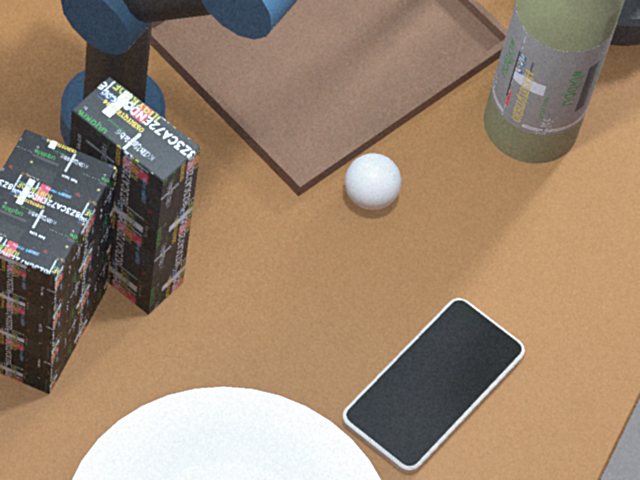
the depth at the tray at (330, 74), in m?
roughly 2.11 metres
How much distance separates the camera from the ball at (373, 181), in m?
roughly 2.02 metres
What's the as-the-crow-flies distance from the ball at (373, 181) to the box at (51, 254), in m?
roughly 0.31 metres
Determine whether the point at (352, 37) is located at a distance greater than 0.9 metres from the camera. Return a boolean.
true
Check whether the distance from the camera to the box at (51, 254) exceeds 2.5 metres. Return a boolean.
false
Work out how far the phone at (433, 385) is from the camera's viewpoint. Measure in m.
roughly 1.97 metres
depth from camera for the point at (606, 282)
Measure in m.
roughly 2.04 metres
